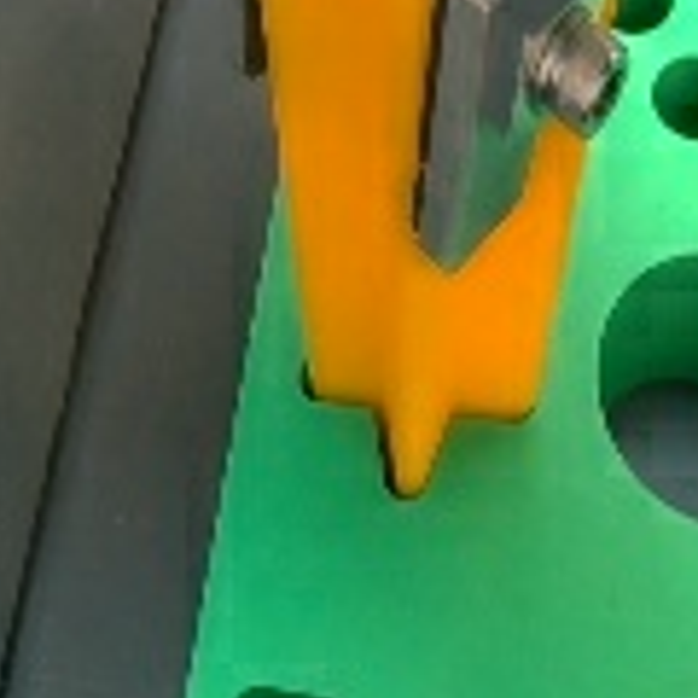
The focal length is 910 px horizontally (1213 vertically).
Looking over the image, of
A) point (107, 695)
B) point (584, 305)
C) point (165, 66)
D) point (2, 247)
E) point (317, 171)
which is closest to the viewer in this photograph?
point (317, 171)

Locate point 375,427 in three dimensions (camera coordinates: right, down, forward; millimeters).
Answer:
(6, 13, 205)

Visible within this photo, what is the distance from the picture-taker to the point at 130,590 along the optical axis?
266 millimetres

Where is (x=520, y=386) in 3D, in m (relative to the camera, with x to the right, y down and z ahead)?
(0.036, 0.006, 0.195)

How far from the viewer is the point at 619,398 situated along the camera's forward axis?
0.254 metres

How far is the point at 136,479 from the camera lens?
0.915 ft

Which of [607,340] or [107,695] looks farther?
[107,695]

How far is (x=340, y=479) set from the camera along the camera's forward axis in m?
0.202

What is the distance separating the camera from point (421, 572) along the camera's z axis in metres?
0.193

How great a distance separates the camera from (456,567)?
0.635 feet

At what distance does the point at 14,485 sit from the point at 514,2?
0.208 m

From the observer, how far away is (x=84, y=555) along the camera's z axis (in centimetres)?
27.2

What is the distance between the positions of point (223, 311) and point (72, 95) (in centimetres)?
8.0

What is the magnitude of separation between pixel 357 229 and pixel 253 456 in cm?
6.1

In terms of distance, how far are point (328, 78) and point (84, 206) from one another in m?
0.188

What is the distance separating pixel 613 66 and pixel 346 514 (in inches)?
4.06

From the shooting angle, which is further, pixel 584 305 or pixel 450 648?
pixel 584 305

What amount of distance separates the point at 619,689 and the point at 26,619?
0.558ft

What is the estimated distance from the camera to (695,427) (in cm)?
25.0

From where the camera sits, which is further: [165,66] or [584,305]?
[165,66]

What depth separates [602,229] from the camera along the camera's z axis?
0.725 ft

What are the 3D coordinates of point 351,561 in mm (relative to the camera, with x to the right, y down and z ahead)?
(0, 34, 195)

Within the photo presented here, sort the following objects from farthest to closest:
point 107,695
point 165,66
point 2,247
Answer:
point 165,66 > point 2,247 > point 107,695
